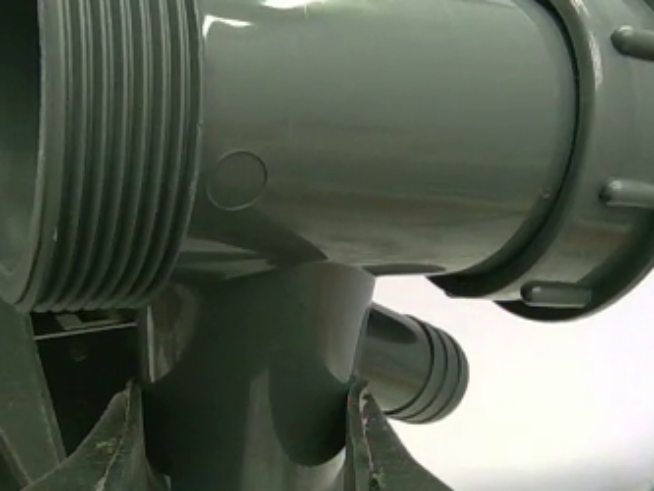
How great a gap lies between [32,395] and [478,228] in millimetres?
106

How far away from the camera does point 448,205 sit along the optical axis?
12.2 cm

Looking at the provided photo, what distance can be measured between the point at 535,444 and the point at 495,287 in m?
0.77

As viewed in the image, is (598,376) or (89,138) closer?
(89,138)

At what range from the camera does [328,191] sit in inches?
4.40

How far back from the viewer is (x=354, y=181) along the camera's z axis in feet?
0.37

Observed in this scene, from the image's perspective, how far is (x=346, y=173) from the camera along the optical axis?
0.11 metres

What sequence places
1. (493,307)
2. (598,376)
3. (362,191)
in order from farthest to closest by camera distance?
(598,376), (493,307), (362,191)

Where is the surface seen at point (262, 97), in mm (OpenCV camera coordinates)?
(-9, -20, 105)

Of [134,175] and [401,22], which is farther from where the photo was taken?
[401,22]

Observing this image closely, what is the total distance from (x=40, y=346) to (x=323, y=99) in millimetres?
130

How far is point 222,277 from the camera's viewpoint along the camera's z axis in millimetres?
117

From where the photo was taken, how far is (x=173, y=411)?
0.417ft

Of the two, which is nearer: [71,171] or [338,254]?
[71,171]

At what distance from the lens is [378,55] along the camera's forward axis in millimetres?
114

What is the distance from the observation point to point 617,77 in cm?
13.1

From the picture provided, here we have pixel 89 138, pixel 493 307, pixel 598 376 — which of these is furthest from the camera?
pixel 598 376

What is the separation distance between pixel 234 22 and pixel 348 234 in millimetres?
35

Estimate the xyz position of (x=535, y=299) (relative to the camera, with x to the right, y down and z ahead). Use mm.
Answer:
(38, 10, 142)

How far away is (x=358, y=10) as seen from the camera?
0.11 m

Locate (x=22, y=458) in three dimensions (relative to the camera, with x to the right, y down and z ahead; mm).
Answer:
(-66, 46, 161)

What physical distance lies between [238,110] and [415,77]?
0.093 ft
